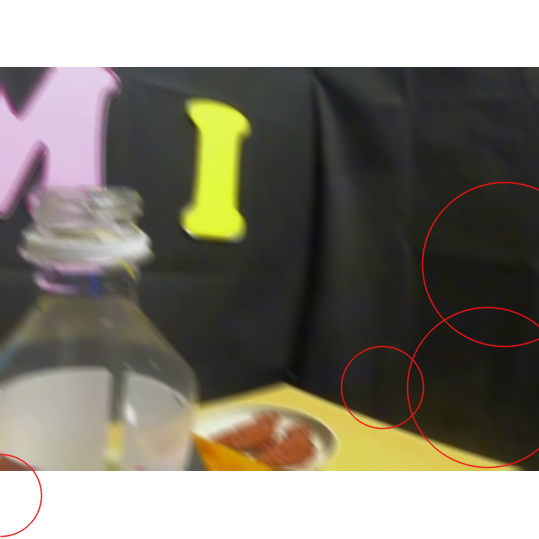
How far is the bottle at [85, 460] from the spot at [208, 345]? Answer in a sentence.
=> The distance separating the bottle at [85, 460] and the spot at [208, 345] is roughly 32 in.
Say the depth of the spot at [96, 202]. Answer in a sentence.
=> The spot at [96, 202] lies at roughly 4 in from the camera.
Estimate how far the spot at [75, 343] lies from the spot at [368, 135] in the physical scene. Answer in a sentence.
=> The direct distance between the spot at [368, 135] and the spot at [75, 343] works out to 45 in.
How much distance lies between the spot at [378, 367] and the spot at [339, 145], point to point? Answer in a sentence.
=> distance from the spot at [378, 367] to the spot at [339, 145] is roughly 25 in
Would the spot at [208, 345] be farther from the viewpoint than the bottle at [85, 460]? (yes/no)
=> Yes.
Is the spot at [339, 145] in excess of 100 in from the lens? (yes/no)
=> No.
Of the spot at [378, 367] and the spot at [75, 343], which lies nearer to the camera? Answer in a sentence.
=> The spot at [378, 367] and the spot at [75, 343] differ in depth, and the closer of them is the spot at [75, 343].
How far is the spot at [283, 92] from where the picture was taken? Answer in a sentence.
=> The spot at [283, 92] appears at a camera distance of 42 in.
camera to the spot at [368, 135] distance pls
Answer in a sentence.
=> Looking through the camera, the spot at [368, 135] is about 44 in away.
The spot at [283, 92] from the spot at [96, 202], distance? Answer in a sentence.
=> The 3D distance between the spot at [283, 92] and the spot at [96, 202] comes to 43 in.
